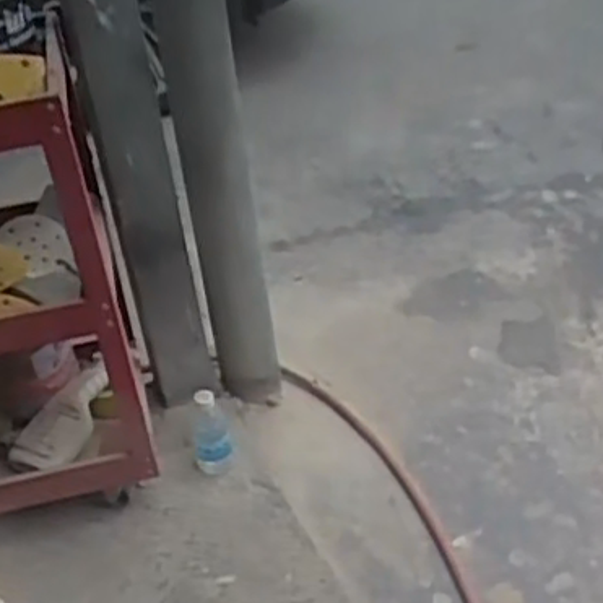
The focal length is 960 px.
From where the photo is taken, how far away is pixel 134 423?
1522 millimetres

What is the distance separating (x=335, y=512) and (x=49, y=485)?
0.47 metres

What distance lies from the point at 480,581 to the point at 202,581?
1.407ft

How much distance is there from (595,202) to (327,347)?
81.7cm

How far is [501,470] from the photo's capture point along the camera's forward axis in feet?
5.43

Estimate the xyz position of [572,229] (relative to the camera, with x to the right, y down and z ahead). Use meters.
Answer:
(0.626, -0.165, 2.238)

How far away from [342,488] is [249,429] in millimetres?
213

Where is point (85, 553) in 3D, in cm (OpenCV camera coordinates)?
(-34.3, 40.0, 150.3)

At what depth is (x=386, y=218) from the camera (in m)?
2.41

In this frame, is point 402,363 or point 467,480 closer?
point 467,480

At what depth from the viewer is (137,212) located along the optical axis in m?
1.56

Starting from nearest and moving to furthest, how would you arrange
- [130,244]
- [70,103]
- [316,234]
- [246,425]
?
[70,103] < [130,244] < [246,425] < [316,234]

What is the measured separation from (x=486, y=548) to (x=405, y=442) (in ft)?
0.95

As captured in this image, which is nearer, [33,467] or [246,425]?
[33,467]

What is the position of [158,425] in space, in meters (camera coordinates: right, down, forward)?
(-0.264, 0.228, 1.749)

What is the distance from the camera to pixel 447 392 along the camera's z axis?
1856mm

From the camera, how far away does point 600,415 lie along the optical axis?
174.0 cm

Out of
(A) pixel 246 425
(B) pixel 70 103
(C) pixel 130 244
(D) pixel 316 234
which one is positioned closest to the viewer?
(B) pixel 70 103

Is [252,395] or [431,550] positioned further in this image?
[252,395]

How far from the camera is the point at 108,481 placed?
155.8 cm

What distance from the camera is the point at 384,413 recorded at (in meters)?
1.81

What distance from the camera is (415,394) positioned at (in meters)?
1.86

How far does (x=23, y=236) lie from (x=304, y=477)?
24.92 inches
